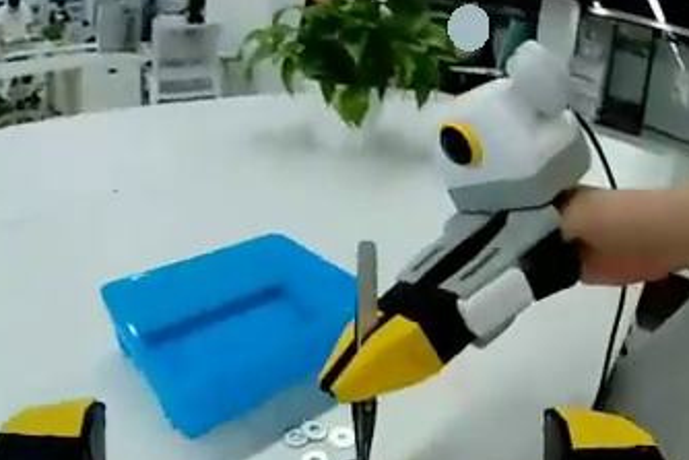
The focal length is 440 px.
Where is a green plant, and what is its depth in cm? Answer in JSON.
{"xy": [368, 44], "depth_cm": 69.2}
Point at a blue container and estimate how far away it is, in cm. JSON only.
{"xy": [230, 326], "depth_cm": 32.9}
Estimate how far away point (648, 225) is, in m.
0.185
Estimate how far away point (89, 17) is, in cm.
429.7
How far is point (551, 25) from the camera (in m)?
4.750
